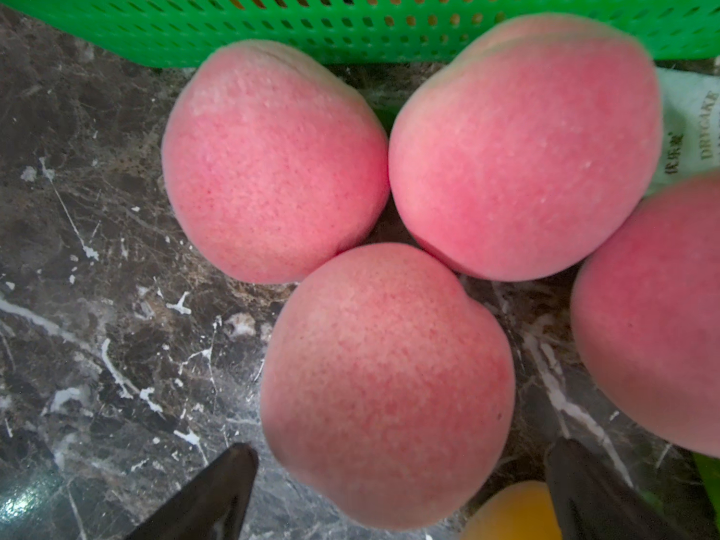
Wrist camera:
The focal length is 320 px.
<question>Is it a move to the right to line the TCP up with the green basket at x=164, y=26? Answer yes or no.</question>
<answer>no</answer>
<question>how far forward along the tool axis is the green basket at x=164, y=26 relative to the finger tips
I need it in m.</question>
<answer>About 0.084 metres along the axis.</answer>
